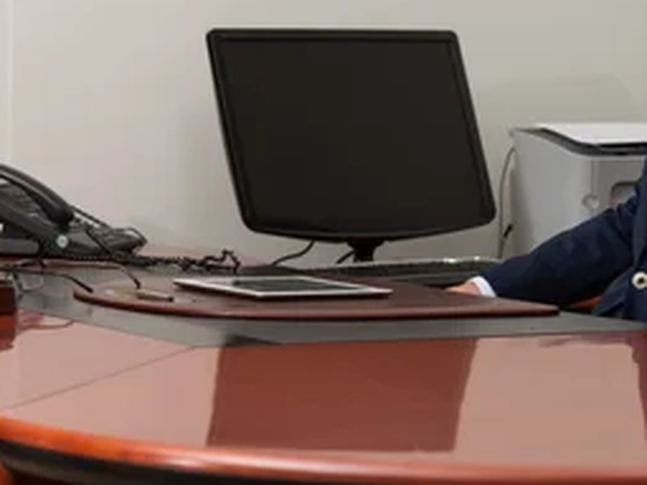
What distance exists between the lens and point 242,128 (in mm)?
3503

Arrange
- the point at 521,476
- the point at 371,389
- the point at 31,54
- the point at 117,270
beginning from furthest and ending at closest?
the point at 31,54
the point at 117,270
the point at 371,389
the point at 521,476

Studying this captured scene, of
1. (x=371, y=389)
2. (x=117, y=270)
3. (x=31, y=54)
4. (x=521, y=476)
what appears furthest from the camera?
(x=31, y=54)

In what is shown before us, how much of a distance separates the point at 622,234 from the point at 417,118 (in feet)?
2.72

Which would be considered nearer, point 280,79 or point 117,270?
point 117,270

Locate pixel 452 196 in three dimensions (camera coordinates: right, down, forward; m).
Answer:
(0.26, -0.09, 3.73)

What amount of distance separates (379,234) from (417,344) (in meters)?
1.77

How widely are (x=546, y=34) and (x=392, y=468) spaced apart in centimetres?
304

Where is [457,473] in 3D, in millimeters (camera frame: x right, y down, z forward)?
(83, 143, 1173)

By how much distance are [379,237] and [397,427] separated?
2288 mm

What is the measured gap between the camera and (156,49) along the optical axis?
11.9ft

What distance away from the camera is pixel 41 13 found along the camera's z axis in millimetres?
3503

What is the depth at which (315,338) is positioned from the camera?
1864mm

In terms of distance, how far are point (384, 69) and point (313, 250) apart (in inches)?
16.3

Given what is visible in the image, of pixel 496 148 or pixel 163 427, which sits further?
pixel 496 148

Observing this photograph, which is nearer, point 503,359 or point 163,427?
point 163,427

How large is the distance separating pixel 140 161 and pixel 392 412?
2.28 meters

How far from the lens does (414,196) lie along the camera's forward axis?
369 centimetres

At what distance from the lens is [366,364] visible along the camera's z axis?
1682 millimetres

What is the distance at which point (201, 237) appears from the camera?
372cm

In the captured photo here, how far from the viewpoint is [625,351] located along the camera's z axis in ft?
5.97

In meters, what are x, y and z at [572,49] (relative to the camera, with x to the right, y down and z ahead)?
(0.55, -0.43, 4.17)

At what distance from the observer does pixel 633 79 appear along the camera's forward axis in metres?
4.26
